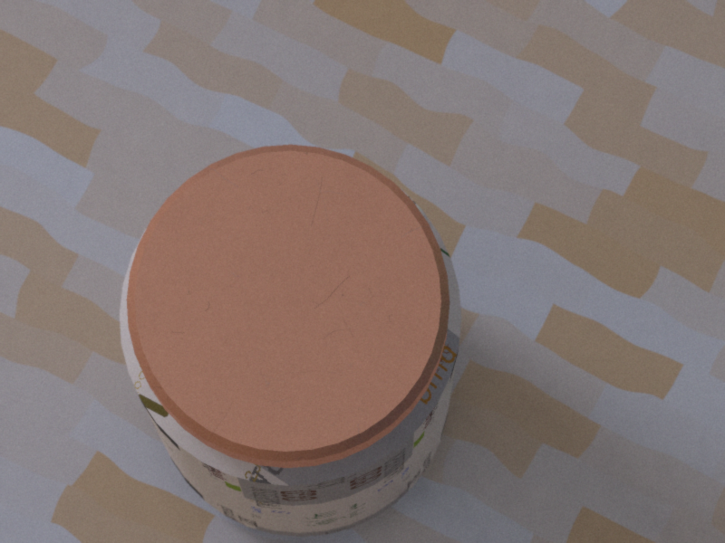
Question: Compute the depth of the spot at pixel (465,283) in camera coordinates. Use cm.
Answer: 79.0 cm

Question: Is the jar at pixel (294,338) nearer the camera than the spot at pixel (321,526) is? True or false?
Answer: true

Question: Measure how far the jar at pixel (294,338) and the spot at pixel (452,219) are from each other. Use cm.
Answer: 15.3 cm

Question: Range to the spot at pixel (412,315)? Use cm.
Answer: 64.9 cm

Question: For this photo, is the spot at pixel (452,219) or the spot at pixel (225,184) closer to the camera?
Answer: the spot at pixel (225,184)

Question: Compute the depth of the spot at pixel (523,444) in camera coordinates. Use cm.
Answer: 78.1 cm

